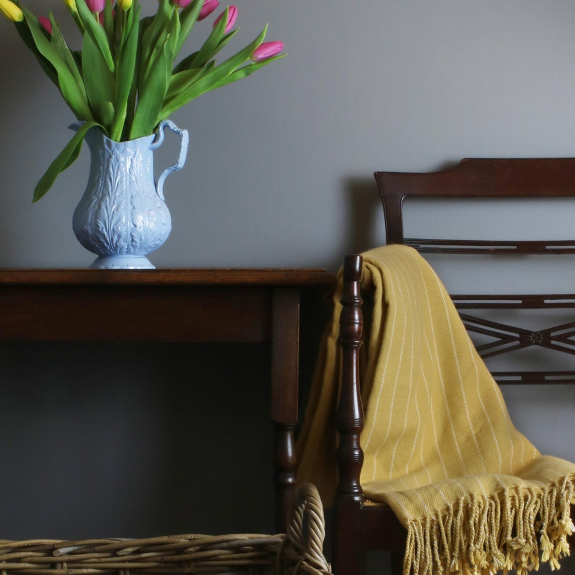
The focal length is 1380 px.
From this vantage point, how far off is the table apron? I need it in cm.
Roughly 174 cm from the viewpoint.
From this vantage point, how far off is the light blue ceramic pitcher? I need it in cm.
Roughly 181 cm from the viewpoint.
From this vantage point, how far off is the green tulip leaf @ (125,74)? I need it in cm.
Roughly 177 cm from the viewpoint.
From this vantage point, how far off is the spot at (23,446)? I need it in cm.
Roughly 202 cm from the viewpoint.
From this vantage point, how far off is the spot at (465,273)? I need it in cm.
Roughly 199 cm from the viewpoint.
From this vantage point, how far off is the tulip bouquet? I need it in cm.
Roughly 176 cm from the viewpoint.
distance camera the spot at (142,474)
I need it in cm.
Somewhere near 202 cm.
